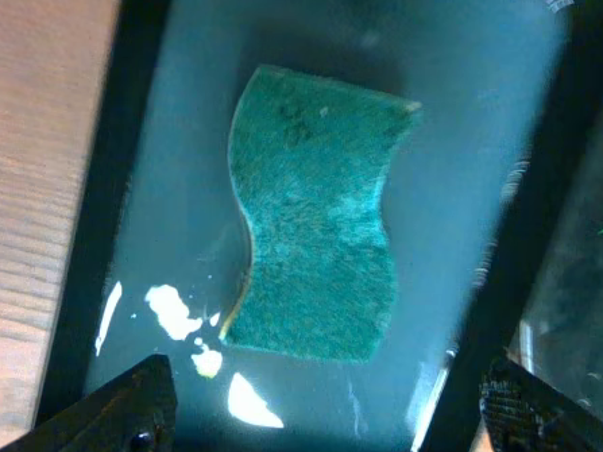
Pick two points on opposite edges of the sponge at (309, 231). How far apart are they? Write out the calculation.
Real size ~ 11.8 cm
Endpoints: (293, 356), (330, 80)
Apparent size = sqrt((330 - 293)**2 + (356 - 80)**2) = 278 px
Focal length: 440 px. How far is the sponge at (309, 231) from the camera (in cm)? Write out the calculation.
Depth = focal length * real size / apparent size = 440 * 11.8 / 278 = 18.7 cm
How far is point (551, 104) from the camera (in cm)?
20.6
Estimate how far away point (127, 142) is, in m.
0.182
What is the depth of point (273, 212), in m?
0.181
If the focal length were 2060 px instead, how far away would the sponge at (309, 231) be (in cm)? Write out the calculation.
Depth = focal length * real size / apparent size = 2060 * 11.8 / 278 = 87.4 cm
